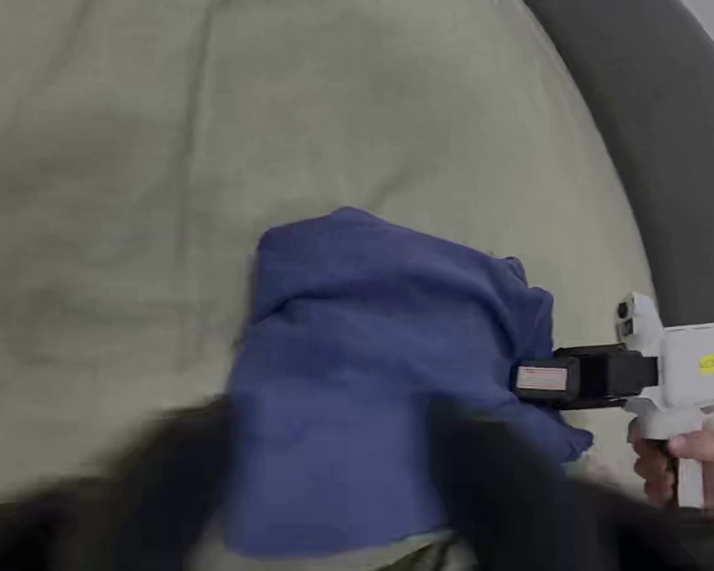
Which has more distance from the camera: the surface at <288, 105> or the surface at <527, 74>? -> the surface at <527, 74>
Which lies at a shorter distance from the camera: the surface at <369, 153> or the surface at <641, 215>? -> the surface at <369, 153>
Guess how far the surface at <625, 170> is from the lens. Answer in millimetres. -> 877 mm
Distance of the surface at <641, 215> relative to the surface at <288, 105> in millimetres? -> 1065 mm
